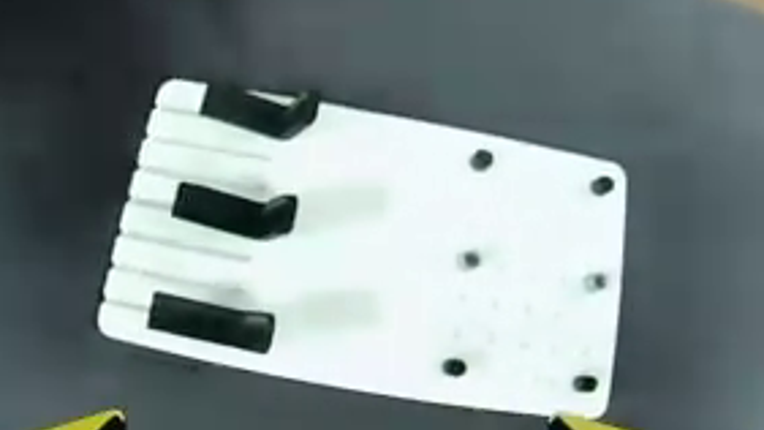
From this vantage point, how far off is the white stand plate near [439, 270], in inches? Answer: Roughly 12.6 in.
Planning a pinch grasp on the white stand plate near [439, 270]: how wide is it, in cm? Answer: Approximately 15.9 cm.
